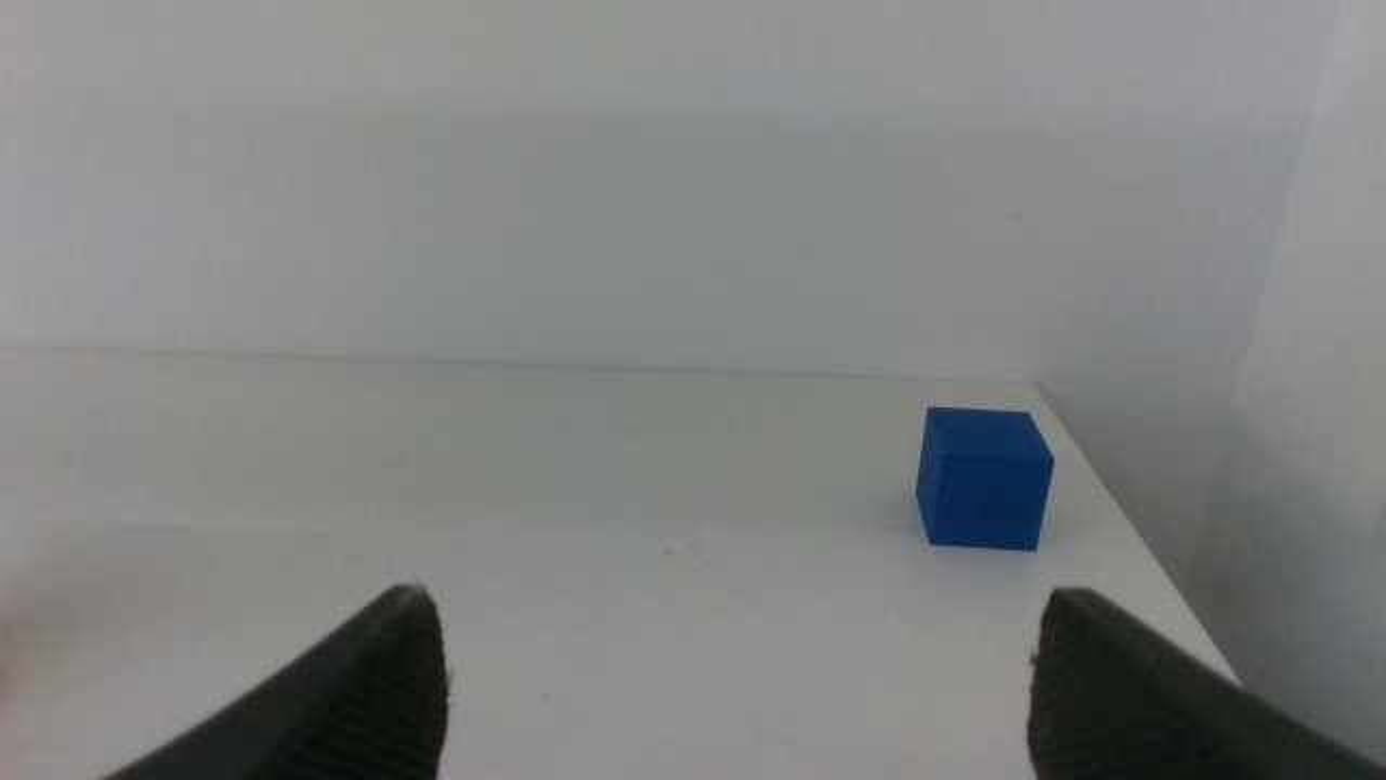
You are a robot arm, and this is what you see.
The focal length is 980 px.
**What is the distance between the camera and the blue cube, in meters? Return JSON.**
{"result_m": 0.467}

**For a 0.09m opening, is the blue cube narrow enough? Return JSON.**
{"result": true}

